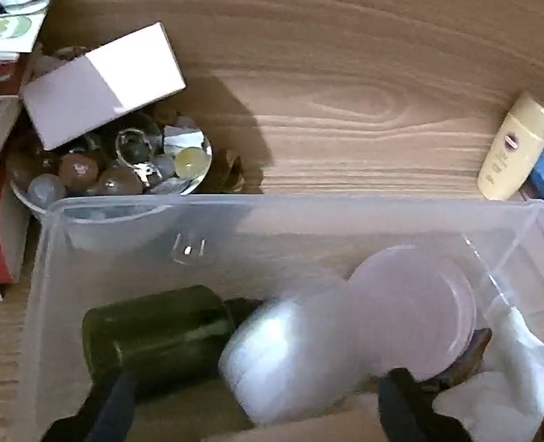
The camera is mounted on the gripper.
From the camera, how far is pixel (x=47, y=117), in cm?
17.4 centimetres
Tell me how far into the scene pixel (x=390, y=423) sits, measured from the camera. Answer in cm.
10.1 centimetres
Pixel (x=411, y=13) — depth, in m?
0.263 metres
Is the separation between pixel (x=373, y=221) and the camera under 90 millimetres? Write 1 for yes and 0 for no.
0
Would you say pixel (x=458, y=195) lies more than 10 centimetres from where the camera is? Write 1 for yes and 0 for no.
1
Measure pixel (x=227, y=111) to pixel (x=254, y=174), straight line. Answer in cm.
5.1 centimetres
